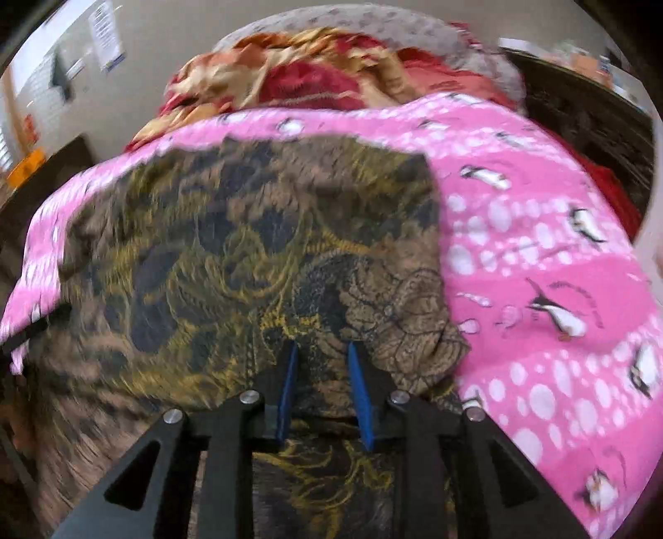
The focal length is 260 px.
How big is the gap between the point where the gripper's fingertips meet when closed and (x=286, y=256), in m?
0.05

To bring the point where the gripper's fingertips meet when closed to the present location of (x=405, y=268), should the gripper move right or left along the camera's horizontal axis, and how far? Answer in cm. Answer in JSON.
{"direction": "right", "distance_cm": 4.1}

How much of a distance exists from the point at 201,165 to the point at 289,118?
0.18 m

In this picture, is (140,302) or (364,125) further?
(364,125)

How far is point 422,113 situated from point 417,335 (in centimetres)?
33.3

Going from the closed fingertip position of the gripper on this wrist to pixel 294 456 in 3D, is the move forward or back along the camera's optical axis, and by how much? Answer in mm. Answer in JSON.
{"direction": "back", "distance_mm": 37}

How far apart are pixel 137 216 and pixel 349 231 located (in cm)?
16.9

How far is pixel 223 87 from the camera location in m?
0.44

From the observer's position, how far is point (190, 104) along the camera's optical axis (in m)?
0.41

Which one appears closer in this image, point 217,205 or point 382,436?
point 382,436

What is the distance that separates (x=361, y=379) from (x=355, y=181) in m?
0.11

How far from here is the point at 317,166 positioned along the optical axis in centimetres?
15.0

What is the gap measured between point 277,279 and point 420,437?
0.324 ft

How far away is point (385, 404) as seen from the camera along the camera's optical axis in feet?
0.24

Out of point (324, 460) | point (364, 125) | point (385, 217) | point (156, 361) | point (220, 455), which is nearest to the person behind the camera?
point (220, 455)

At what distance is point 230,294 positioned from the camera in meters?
0.13

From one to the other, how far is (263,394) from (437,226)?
0.418 ft

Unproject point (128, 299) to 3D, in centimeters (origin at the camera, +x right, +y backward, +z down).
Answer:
(-12.4, -12.9, 1.1)

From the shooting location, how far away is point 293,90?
1.608ft

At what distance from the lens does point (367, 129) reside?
25.5cm

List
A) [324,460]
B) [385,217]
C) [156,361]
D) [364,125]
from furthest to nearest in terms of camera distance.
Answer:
[364,125]
[385,217]
[156,361]
[324,460]

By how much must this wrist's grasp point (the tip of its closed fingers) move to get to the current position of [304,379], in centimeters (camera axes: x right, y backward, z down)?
(-0.8, 2.3, 0.6)

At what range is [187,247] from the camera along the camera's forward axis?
0.14 metres

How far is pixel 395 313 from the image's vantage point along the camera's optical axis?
11.4 cm

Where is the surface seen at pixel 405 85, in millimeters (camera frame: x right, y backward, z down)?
(226, -503, -533)

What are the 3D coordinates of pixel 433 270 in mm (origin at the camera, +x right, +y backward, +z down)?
(58, -123, -6)

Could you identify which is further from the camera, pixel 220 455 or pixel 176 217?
pixel 176 217
